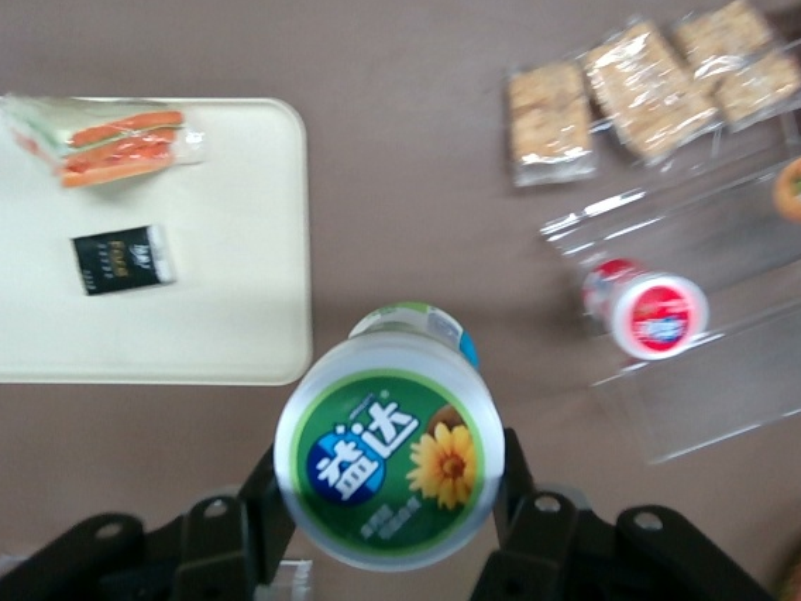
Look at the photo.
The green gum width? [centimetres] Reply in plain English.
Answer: That'd be about 5.3 centimeters.
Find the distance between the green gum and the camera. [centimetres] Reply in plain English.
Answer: Approximately 12.4 centimeters.
